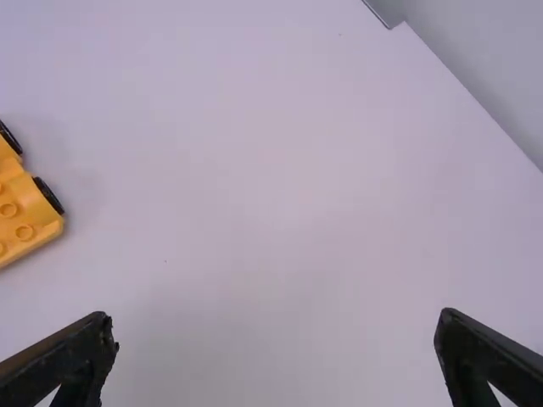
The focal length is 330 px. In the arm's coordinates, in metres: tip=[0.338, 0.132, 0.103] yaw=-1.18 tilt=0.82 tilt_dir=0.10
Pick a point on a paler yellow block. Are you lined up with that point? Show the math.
Paler yellow block: at (30, 209)
Spot straight below the gripper: (213, 323)
Offset right in the picture ≈ -0.109 m
Offset up in the picture ≈ 0.060 m
Picture right, in the arm's axes = (cos(yaw), sin(yaw)) = (cos(-1.18), sin(-1.18)) = (0.381, -0.925)
Picture up, in the arm's axes = (-sin(yaw), cos(yaw)) = (0.925, 0.381)
Move = offset right × picture right + offset up × picture up = -0.109 × (0.381, -0.925) + 0.060 × (0.925, 0.381) = (0.014, 0.124) m
New position = tip + move = (0.338, 0.132) + (0.014, 0.124) = (0.352, 0.256) m
Length of the move = √(0.014² + 0.124²) = 0.125 m
Lined up (within 0.02 m)? 0.125 ≥ 0.02, so no
